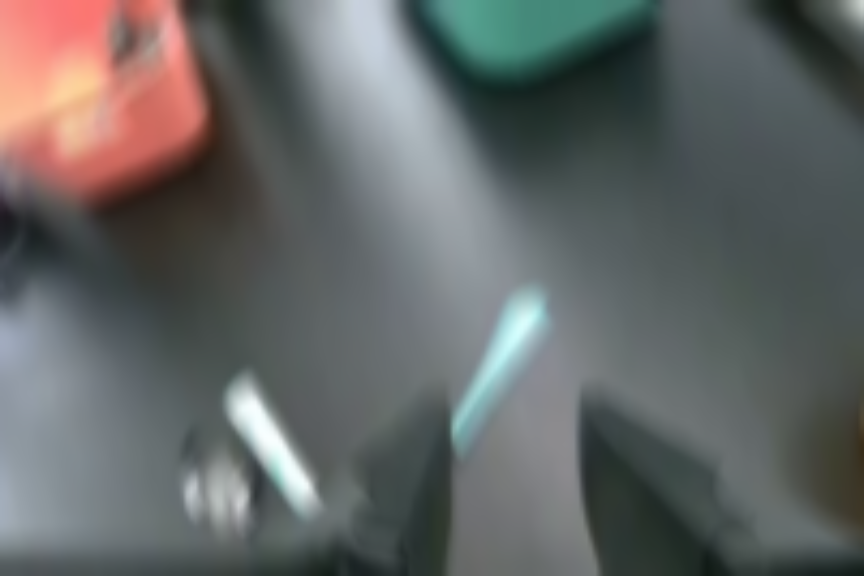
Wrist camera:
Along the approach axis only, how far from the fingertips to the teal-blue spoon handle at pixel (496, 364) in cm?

21.3 cm

